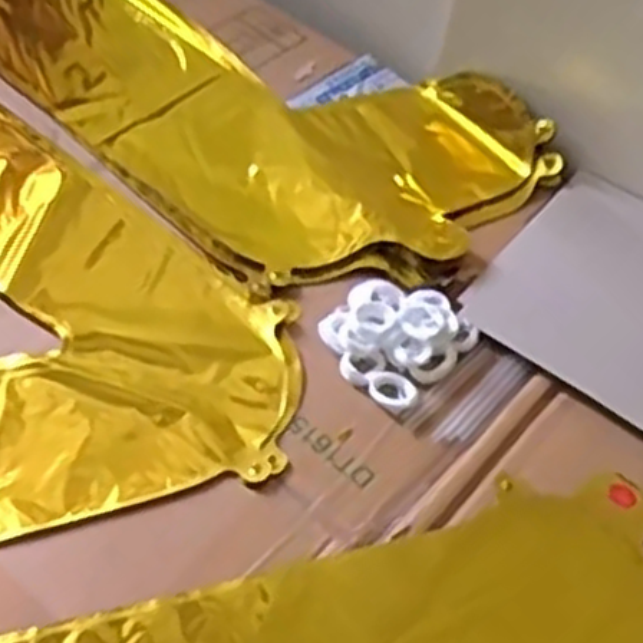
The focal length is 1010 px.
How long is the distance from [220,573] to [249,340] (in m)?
0.145

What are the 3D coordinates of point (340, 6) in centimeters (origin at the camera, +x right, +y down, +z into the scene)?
(2.6, -43.0, 140.7)

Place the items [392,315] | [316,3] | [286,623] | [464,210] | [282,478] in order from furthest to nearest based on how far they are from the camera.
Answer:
[316,3], [464,210], [392,315], [282,478], [286,623]

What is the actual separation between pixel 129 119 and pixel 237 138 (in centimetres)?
7.6

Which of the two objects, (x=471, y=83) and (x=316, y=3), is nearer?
(x=471, y=83)

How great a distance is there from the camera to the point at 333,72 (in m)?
0.770

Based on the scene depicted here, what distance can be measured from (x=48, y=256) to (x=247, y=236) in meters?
0.126

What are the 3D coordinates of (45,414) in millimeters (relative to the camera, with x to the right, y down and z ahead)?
(-150, 50, 542)

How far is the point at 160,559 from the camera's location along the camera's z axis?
1.639 feet

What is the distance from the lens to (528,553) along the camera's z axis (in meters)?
0.523

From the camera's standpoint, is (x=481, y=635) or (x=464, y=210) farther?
(x=464, y=210)

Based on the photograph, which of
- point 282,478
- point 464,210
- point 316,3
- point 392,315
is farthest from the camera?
point 316,3

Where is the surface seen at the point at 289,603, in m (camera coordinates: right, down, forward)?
(-0.016, 0.139, 0.495)

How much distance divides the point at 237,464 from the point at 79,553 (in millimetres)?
94

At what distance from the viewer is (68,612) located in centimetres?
47.8

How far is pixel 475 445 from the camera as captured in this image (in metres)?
0.568

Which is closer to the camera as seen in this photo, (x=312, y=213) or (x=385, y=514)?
(x=385, y=514)

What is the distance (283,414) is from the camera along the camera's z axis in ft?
1.848

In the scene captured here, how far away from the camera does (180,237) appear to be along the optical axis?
0.642m

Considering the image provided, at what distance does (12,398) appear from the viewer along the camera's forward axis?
0.547m

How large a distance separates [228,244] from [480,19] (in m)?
0.245

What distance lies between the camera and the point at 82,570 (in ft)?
1.612

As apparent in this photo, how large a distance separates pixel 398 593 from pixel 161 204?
0.978 ft
